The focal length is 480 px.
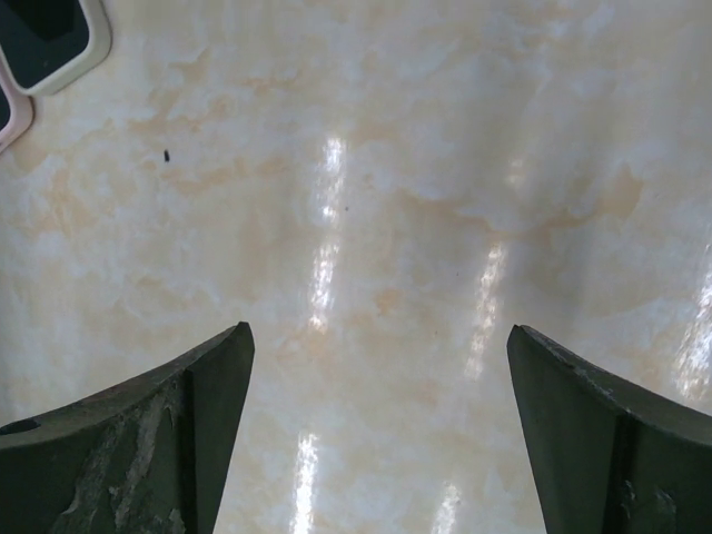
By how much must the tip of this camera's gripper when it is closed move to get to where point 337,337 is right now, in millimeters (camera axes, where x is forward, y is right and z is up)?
(102, -17, -15)

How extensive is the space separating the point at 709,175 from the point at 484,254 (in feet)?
0.292

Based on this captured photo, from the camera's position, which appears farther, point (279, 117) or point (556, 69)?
point (279, 117)

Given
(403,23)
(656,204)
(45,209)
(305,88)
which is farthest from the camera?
(45,209)

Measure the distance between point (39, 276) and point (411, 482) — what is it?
0.939 feet

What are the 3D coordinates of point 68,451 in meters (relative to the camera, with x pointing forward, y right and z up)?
(0.066, -0.038, -0.024)

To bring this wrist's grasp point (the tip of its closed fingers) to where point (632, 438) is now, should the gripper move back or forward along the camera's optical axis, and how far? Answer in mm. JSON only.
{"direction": "back", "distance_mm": 76}

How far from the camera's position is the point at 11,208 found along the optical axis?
34.5 cm

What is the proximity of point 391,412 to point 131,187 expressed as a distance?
0.198 meters

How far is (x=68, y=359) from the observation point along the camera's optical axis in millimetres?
354

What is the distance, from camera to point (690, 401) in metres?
0.183

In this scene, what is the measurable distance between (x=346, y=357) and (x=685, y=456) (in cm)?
20.0

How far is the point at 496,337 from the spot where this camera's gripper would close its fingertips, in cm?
8.7

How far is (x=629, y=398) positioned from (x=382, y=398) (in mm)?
171

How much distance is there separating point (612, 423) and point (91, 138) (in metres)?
0.314

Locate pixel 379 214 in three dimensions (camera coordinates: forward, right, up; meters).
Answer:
(0.226, 0.012, 0.025)

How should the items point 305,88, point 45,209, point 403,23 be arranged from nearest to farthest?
point 403,23 < point 305,88 < point 45,209

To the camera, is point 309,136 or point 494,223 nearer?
point 494,223

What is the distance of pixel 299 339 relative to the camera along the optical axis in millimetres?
262

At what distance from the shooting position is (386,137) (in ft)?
0.713

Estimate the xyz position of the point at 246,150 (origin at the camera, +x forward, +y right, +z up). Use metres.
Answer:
(0.252, -0.055, 0.060)

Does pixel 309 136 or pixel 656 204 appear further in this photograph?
pixel 309 136

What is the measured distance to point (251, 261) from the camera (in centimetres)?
26.5

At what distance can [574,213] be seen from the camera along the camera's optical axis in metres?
0.189

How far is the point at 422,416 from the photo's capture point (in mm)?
239

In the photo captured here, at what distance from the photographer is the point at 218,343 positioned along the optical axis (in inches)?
4.91

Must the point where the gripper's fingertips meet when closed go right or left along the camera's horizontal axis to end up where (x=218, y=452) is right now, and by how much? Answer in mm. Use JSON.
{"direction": "left", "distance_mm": 42}
